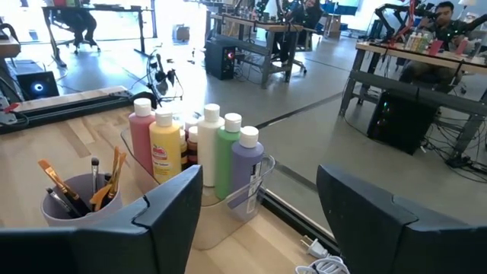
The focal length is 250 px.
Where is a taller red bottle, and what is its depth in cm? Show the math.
Pixel: (141, 118)
Edge pixels: (141, 98), (141, 165)
Size in the image = 165 − 98 = 67 px
Actual size ≈ 12.3 cm
Depth = focal length × actual size ÷ size in the image = 250 × 12.3 ÷ 67 = 45.9 cm
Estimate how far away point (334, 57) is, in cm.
503.5
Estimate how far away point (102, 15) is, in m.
4.214
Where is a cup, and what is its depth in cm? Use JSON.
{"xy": [80, 183], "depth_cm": 30.6}
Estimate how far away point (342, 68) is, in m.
4.704
